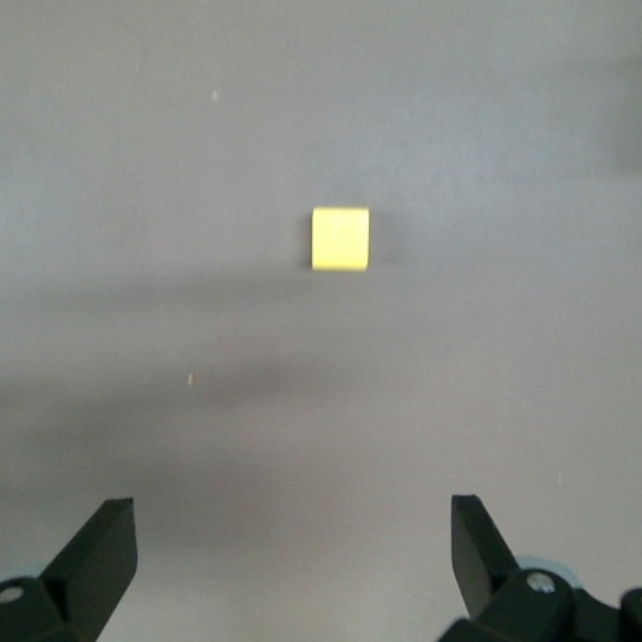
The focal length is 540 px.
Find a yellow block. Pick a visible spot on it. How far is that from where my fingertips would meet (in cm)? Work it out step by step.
Where the fingertips would meet: at (294, 506), depth ≈ 16.4 cm
Yellow block: at (340, 247), depth ≈ 47.4 cm
Forward = object depth − fingertip depth = 47.4 − 16.4 = 31.0 cm
Right of the fingertips ≈ 2.1 cm
Down from the fingertips ≈ -11.6 cm
Straight-line distance = √(forward² + right² + down²) = √(31.0² + 2.1² + (-11.6)²) = 33.2 cm
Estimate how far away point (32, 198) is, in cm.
51.8
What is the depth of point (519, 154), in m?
0.497
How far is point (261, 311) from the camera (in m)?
0.531
